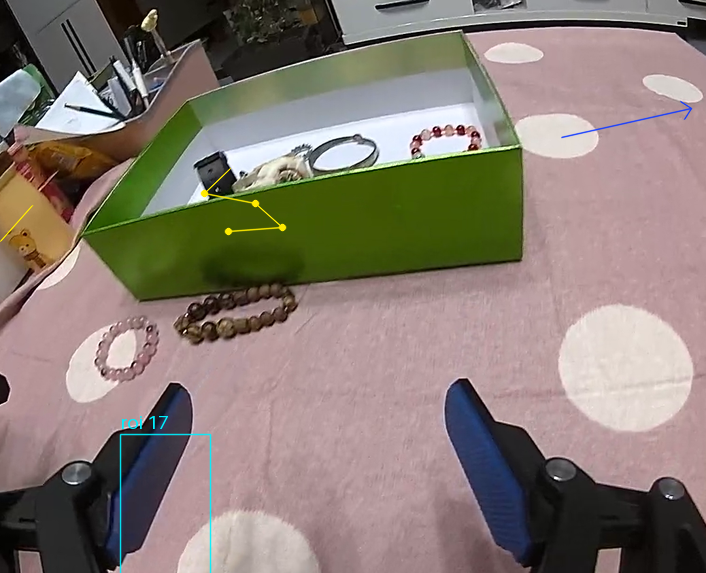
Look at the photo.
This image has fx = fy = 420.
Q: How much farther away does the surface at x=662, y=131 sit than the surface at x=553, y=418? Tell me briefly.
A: Roughly 100mm.
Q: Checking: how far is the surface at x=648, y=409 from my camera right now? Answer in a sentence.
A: I'd say 150mm.
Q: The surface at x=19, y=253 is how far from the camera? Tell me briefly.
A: About 396mm from the camera.
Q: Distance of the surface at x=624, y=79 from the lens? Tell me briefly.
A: About 332mm from the camera.
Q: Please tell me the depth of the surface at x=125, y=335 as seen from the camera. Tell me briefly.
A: Maybe 274mm.
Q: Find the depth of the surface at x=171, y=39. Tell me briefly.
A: About 2661mm.
